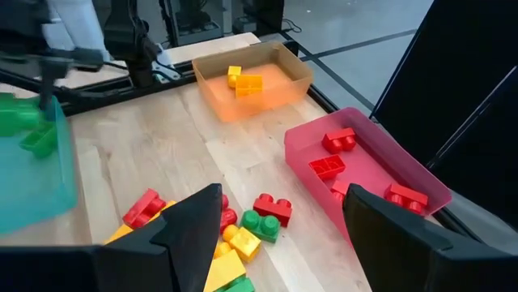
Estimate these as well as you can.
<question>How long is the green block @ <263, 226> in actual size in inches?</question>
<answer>About 2.4 in</answer>
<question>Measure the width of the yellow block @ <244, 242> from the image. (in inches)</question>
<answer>About 1.3 in</answer>
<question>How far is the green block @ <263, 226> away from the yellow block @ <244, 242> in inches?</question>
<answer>About 1.5 in</answer>
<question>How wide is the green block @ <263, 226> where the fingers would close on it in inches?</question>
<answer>About 1.2 in</answer>
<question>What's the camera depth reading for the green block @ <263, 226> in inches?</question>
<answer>About 16.0 in</answer>
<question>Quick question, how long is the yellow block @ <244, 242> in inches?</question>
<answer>About 2.3 in</answer>
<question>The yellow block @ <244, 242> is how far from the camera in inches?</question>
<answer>About 15.4 in</answer>
